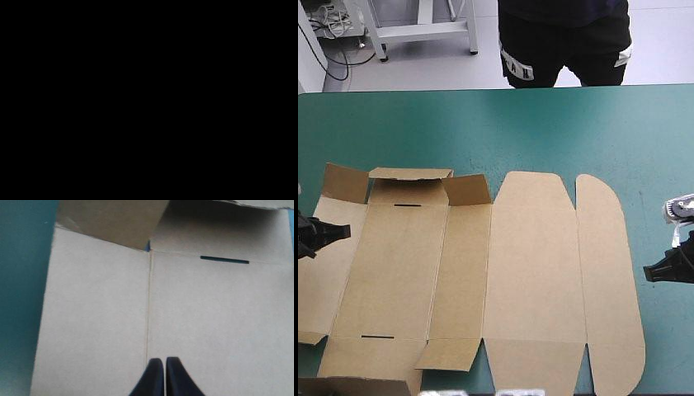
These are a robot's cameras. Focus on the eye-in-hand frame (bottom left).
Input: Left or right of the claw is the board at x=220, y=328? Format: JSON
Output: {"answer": "right"}
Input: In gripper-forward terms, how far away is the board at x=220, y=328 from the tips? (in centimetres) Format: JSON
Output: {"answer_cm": 14.5}
